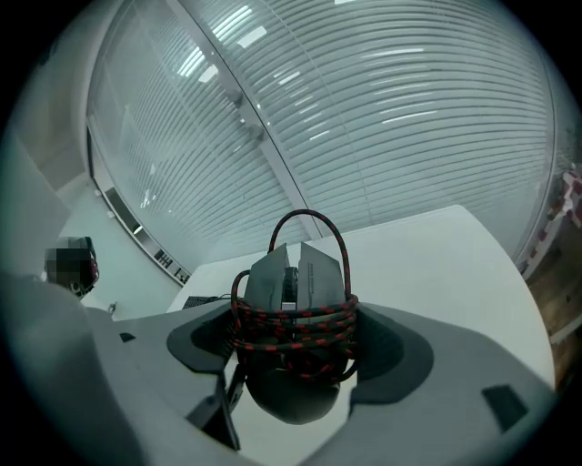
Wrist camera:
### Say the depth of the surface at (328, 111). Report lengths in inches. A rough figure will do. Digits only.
10

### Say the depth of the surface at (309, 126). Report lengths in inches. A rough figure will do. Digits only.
11

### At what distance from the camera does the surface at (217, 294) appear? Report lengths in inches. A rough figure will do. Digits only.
19

